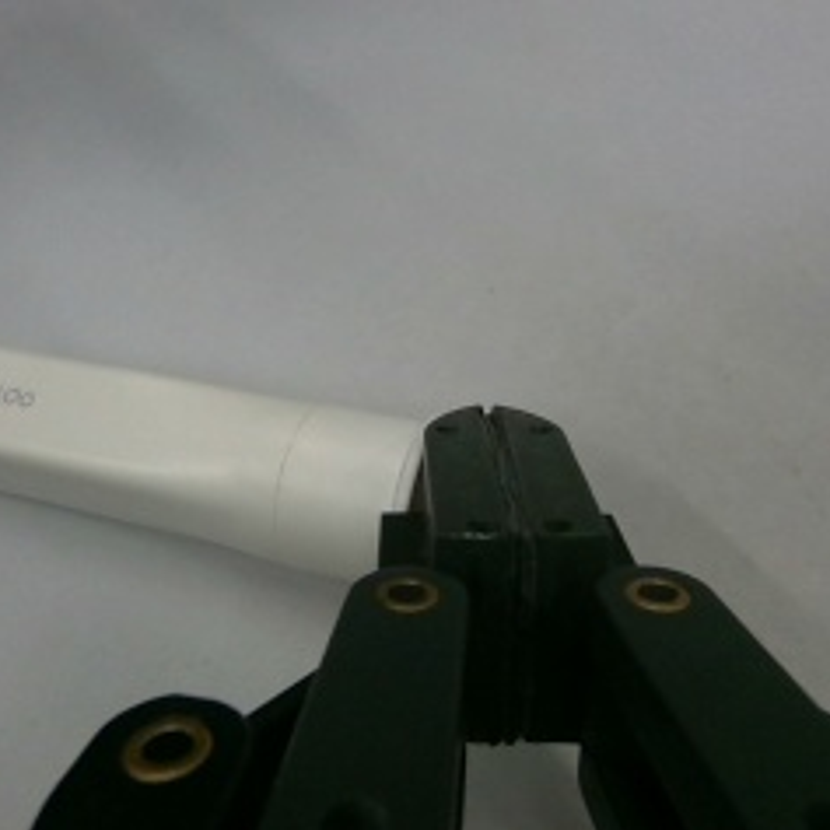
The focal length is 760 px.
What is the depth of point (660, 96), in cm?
16.9
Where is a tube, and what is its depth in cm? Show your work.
Pixel: (138, 457)
Edge pixels: (133, 523), (160, 375)
Size in the image = sqrt((160 - 133)^2 + (523 - 375)^2) = 150 px
True size ≈ 2.3 cm
Distance = focal length * true size / size in the image = 760 * 2.3 / 150 = 11.7 cm
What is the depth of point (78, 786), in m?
0.05
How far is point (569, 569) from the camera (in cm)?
7.3
